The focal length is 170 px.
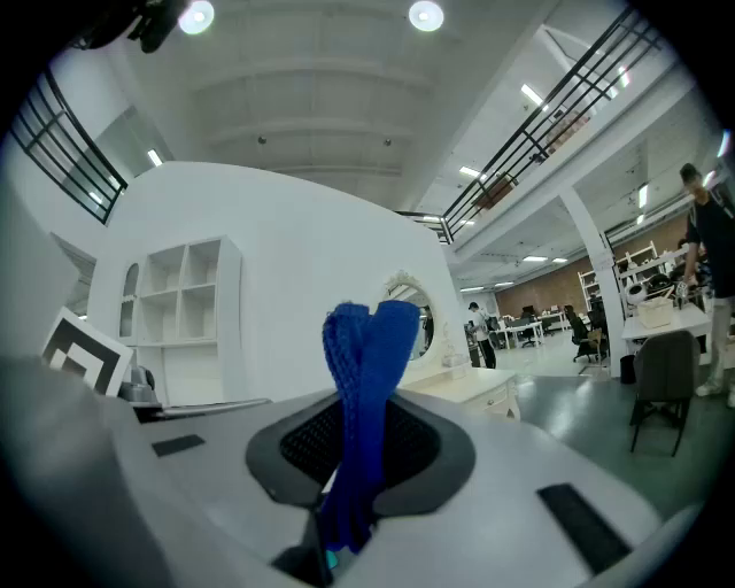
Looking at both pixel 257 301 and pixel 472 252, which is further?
pixel 472 252

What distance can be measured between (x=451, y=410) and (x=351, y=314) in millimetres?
69

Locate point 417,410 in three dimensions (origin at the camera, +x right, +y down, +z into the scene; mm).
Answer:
(22, 51, 68)

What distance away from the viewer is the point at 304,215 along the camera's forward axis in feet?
4.12

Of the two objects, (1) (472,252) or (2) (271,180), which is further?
(1) (472,252)

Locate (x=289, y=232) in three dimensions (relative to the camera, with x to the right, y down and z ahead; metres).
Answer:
(-0.592, -0.489, 1.187)

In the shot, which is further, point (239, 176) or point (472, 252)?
point (472, 252)

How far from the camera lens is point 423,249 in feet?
4.75

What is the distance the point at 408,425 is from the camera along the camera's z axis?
6.6 centimetres

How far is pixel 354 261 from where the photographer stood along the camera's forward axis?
124.6 cm

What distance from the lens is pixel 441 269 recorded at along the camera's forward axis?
1.44 metres

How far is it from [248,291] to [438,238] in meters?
1.65

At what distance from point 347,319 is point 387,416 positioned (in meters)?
0.06

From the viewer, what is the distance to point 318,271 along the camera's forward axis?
1164 millimetres

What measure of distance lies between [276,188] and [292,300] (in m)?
1.03

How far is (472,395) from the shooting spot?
75.3cm

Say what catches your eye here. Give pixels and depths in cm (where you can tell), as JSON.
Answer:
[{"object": "folded blue cloth", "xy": [363, 386], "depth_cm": 8.2}, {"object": "mirror", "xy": [425, 310]}]

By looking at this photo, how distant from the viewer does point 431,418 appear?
0.06 m
